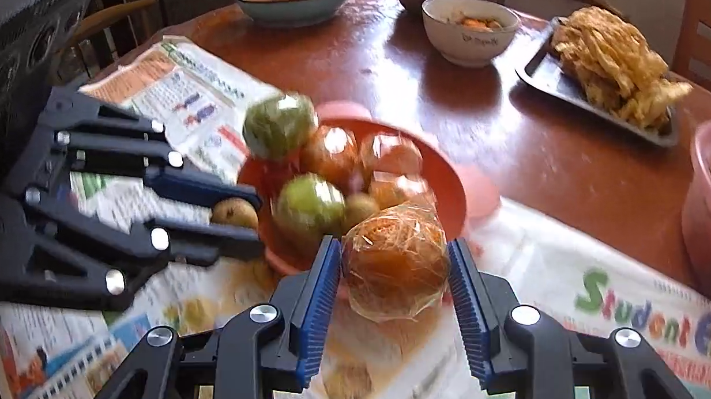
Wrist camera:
gripper aperture needed for the plastic-wrapped orange located at (395,257)?

I'd estimate 34 mm.

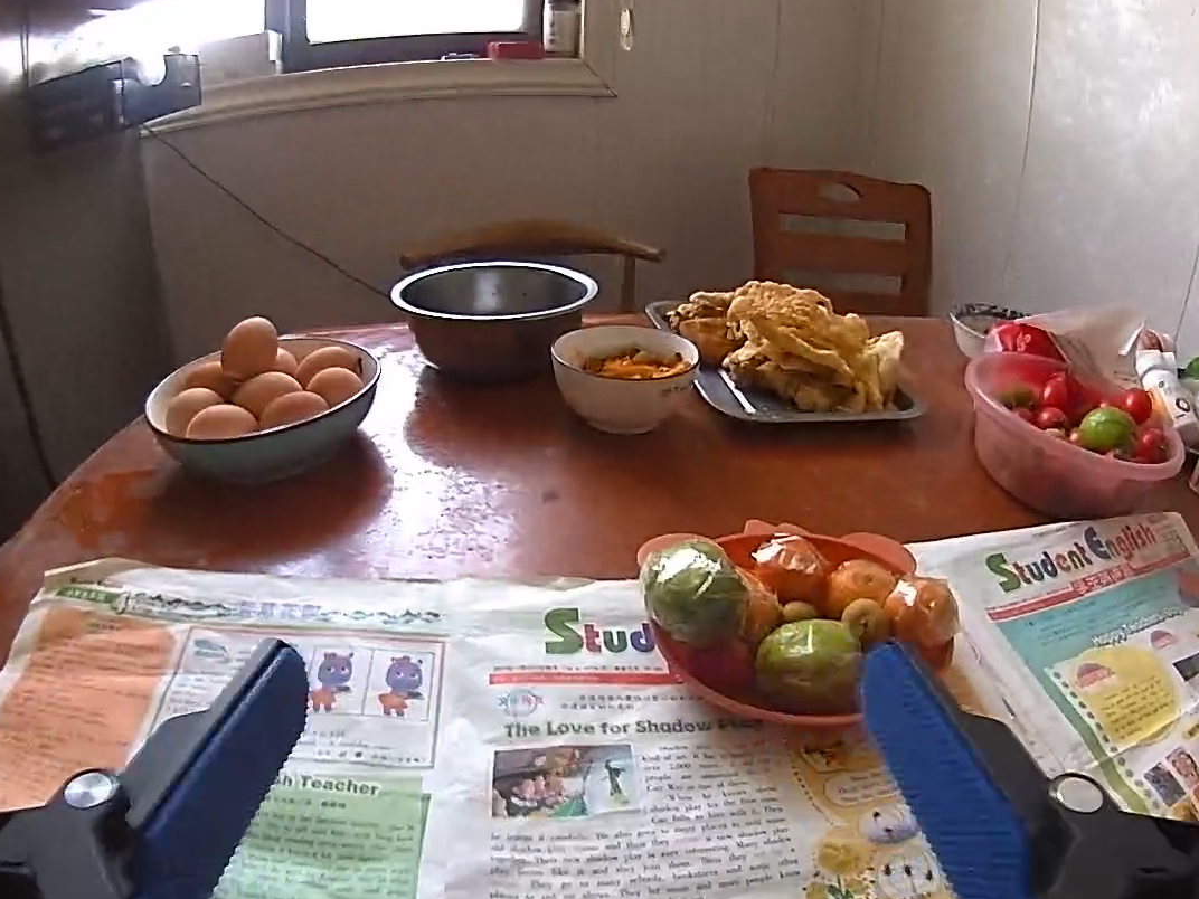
gripper aperture needed for the white bowl located at (622,406)?

I'd estimate 101 mm.

